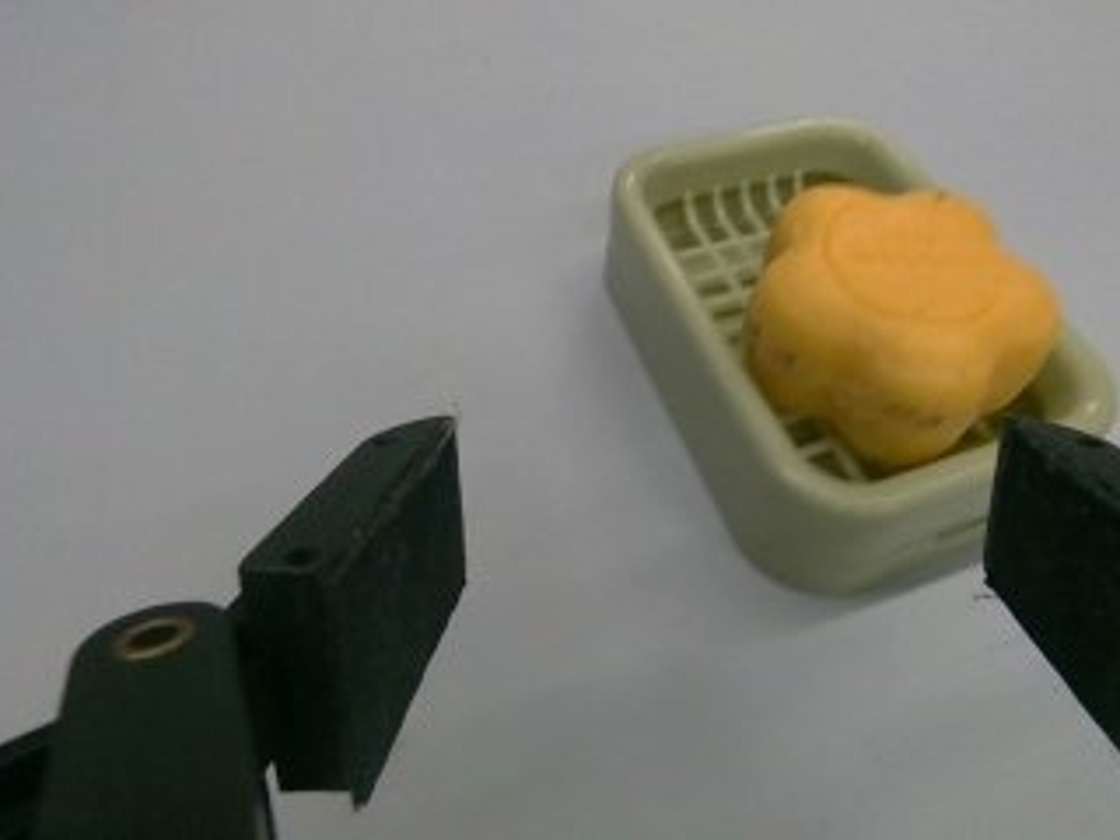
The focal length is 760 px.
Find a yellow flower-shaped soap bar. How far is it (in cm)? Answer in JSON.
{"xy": [904, 320], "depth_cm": 14.8}
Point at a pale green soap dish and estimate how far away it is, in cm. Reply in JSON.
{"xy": [838, 526], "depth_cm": 14.7}
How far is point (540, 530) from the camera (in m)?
0.172
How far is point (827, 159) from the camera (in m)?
0.221
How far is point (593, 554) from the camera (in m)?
0.169
